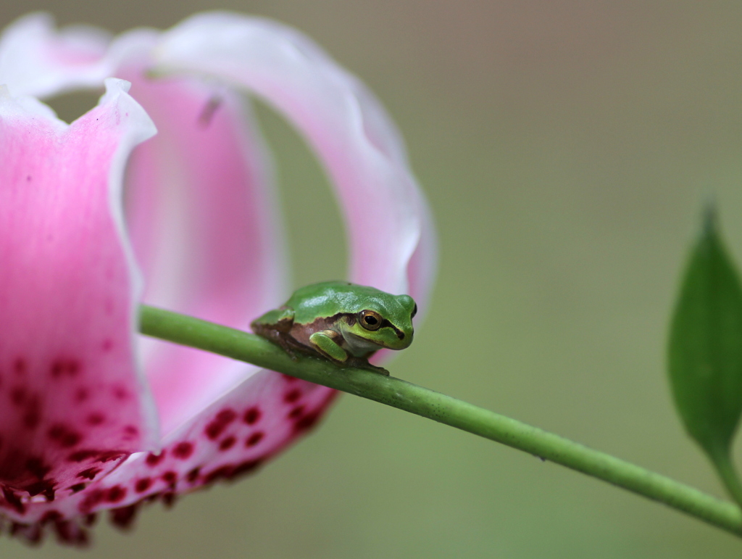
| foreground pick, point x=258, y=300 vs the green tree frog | the green tree frog |
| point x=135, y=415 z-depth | 162 millimeters |
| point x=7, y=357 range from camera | 165 millimeters |
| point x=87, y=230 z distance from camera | 159 millimeters |
